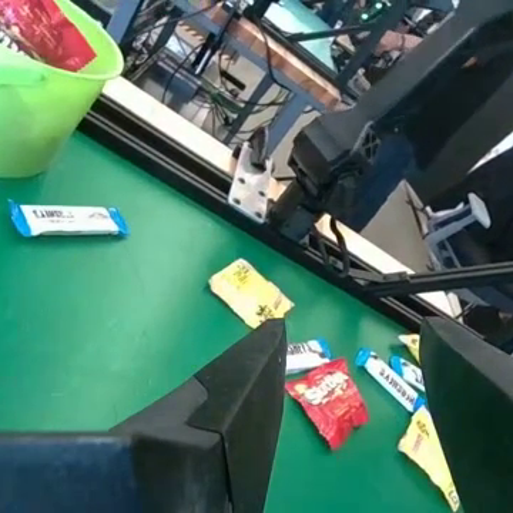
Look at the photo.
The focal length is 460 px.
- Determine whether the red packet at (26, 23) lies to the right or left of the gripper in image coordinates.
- Left.
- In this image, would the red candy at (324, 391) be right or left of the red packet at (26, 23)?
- Right.
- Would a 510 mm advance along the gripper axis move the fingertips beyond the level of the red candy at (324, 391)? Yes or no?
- Yes.
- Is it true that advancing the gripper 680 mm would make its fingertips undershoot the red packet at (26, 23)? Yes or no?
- No.
